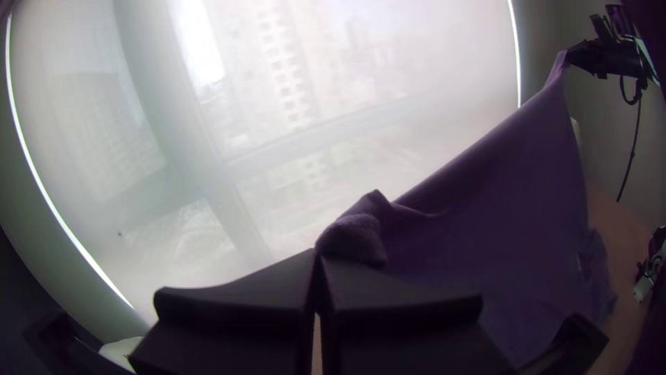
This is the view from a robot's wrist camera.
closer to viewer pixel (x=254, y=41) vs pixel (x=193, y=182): Pixel (x=254, y=41).
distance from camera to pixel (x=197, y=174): 53.6 centimetres.
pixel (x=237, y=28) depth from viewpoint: 41.1 centimetres.
